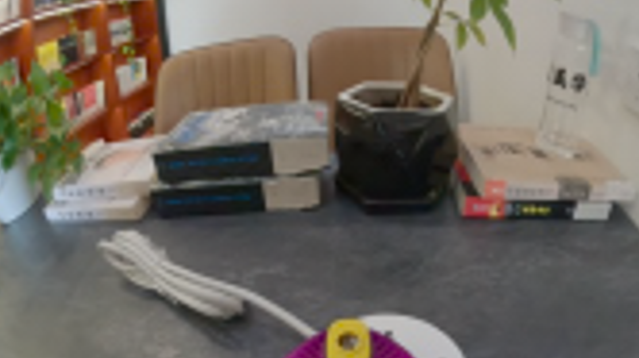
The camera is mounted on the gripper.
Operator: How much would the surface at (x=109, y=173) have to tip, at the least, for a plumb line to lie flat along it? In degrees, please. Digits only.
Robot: 88
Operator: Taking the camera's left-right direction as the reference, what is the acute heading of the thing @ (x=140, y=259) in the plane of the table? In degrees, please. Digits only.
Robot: 26
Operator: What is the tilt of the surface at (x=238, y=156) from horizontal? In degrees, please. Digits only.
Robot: 86
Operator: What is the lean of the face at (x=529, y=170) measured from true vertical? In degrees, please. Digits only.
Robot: 88
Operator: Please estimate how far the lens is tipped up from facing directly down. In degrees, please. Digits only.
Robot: 61
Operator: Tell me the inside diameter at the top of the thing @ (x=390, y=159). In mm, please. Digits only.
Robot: 108
